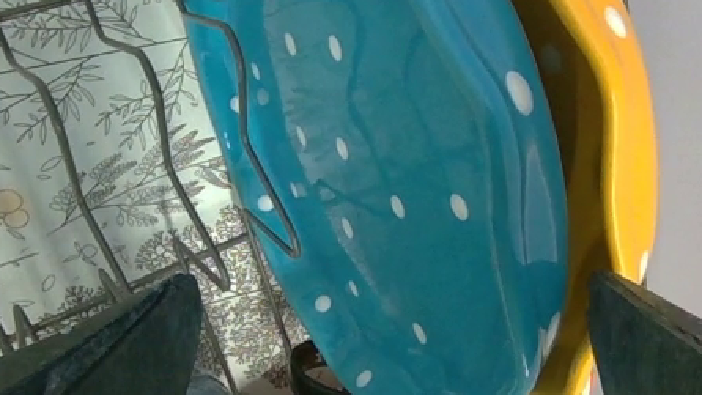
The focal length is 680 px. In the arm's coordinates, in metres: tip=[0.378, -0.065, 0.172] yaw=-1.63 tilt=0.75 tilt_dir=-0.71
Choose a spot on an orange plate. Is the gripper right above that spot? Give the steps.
Orange plate: pixel (606, 101)
Going straight down, the gripper lands at: (201, 142)
Offset right in the image: about 0.034 m
Offset up in the image: about 0.041 m
Image right, in the arm's axes = (cos(yaw), sin(yaw)) = (cos(-1.63), sin(-1.63)) = (-0.059, -0.998)
Image up, in the arm's axes = (-sin(yaw), cos(yaw)) = (0.998, -0.059)
Move = offset right * image right + offset up * image up = 0.034 * (-0.059, -0.998) + 0.041 * (0.998, -0.059) = (0.039, -0.036) m
Target = tip + move = (0.378, -0.065) + (0.039, -0.036) = (0.417, -0.101) m
Length of the move = sqrt(0.039^2 + (-0.036)^2) = 0.053 m
Lined up (within 0.02 m)? 0.053 >= 0.02, so no
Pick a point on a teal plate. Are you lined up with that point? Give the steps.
Teal plate: pixel (381, 101)
Going straight down, the gripper lands at: (201, 142)
Offset right in the image: about 0.017 m
Offset up in the image: about 0.034 m
Image right, in the arm's axes = (cos(yaw), sin(yaw)) = (cos(-1.63), sin(-1.63)) = (-0.059, -0.998)
Image up, in the arm's axes = (-sin(yaw), cos(yaw)) = (0.998, -0.059)
Move = offset right * image right + offset up * image up = 0.017 * (-0.059, -0.998) + 0.034 * (0.998, -0.059) = (0.033, -0.019) m
Target = tip + move = (0.378, -0.065) + (0.033, -0.019) = (0.411, -0.084) m
Length of the move = sqrt(0.033^2 + (-0.019)^2) = 0.038 m
Lined up (within 0.02 m)? 0.038 >= 0.02, so no
